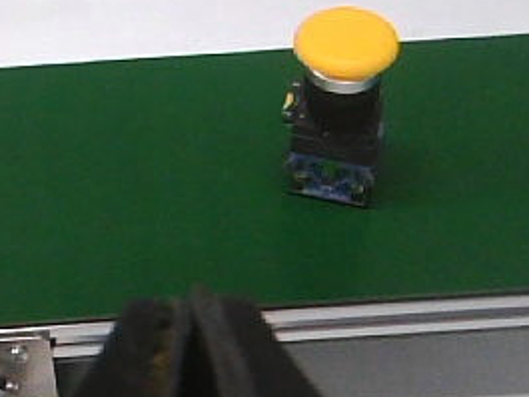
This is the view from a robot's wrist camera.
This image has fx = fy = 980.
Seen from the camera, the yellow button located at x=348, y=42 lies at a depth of 35.4 centimeters.
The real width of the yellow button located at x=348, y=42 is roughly 3.7 centimeters.
